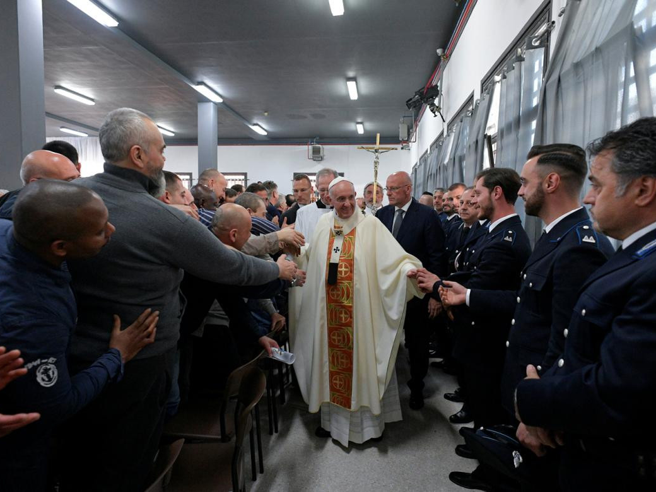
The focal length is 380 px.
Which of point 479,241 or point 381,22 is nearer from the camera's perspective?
point 479,241

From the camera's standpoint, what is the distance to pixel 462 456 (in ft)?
7.91

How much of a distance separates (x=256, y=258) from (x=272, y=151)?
12.5 metres

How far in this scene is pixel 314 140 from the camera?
44.0 ft

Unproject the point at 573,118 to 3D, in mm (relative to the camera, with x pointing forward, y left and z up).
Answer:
(2121, -1348, 700)

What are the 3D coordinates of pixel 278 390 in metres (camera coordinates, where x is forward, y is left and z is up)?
(3.40, 0.44, -1.28)

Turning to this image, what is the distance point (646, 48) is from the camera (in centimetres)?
160

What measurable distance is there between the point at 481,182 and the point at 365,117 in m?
9.07

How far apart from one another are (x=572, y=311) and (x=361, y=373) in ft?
5.05

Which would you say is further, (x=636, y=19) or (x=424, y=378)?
(x=424, y=378)

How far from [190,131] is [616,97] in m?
12.8

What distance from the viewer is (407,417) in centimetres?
287

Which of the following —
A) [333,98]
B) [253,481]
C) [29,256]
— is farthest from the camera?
[333,98]

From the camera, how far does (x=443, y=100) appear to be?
659cm

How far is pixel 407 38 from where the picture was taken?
19.3 ft

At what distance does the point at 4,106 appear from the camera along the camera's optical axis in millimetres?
3901

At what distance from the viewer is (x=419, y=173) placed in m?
9.10

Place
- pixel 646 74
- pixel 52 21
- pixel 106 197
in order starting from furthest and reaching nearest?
1. pixel 52 21
2. pixel 646 74
3. pixel 106 197

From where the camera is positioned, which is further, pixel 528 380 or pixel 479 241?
pixel 479 241

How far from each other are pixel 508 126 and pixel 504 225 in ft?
4.60

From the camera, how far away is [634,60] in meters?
1.64

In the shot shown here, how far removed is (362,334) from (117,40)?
608 centimetres

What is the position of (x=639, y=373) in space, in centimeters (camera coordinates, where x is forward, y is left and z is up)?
(85, -69, -28)
